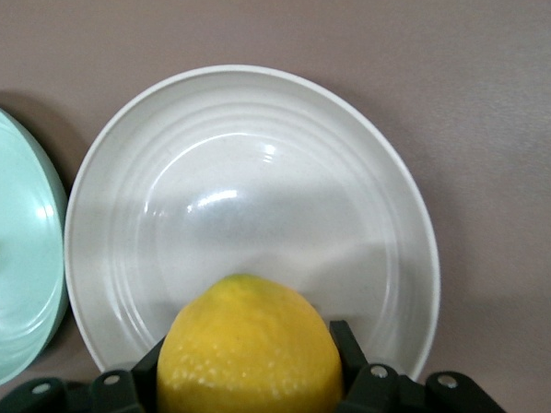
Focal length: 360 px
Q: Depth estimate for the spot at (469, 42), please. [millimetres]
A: 154 millimetres
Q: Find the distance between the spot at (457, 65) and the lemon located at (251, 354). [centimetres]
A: 14.8 centimetres
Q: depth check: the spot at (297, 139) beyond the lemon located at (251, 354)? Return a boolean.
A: True
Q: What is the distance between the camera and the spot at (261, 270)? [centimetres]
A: 18.8 centimetres
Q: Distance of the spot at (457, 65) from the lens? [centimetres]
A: 15.6 centimetres
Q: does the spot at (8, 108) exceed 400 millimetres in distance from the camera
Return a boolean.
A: False
